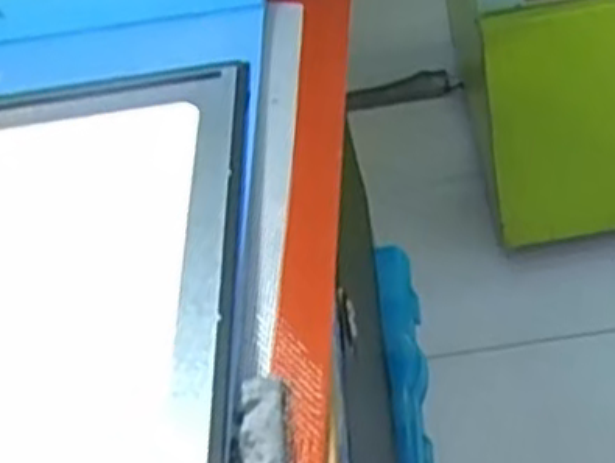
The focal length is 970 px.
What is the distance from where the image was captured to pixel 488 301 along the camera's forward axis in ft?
4.420

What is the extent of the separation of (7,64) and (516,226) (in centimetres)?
93.7

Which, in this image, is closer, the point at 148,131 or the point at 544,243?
the point at 148,131

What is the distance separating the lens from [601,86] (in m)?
1.182

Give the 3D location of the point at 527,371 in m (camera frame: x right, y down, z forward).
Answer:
(0.304, 0.194, 1.338)

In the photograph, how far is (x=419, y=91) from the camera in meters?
1.682

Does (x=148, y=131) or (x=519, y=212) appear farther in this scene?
(x=519, y=212)

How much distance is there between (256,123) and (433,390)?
0.930 meters

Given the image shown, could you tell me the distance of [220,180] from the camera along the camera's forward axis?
0.451 m

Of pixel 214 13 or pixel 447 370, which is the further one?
pixel 447 370

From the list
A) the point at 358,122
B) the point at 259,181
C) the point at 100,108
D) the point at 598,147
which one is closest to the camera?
the point at 259,181

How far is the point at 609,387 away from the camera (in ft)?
4.417

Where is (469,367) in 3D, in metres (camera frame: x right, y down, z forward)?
(0.223, 0.186, 1.337)

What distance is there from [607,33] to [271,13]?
2.264 ft

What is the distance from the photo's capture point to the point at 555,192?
52.00 inches

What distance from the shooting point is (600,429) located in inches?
54.23

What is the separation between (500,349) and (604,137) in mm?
321

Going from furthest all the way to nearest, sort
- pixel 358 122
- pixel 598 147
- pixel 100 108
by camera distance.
pixel 358 122 > pixel 598 147 > pixel 100 108

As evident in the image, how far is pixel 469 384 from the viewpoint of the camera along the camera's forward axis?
135.0 centimetres

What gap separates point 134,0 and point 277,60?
9.0 cm

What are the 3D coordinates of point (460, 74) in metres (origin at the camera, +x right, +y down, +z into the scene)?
(0.268, -0.276, 1.681)

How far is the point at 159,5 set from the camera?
54.6 centimetres

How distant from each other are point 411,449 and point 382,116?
105.7 centimetres
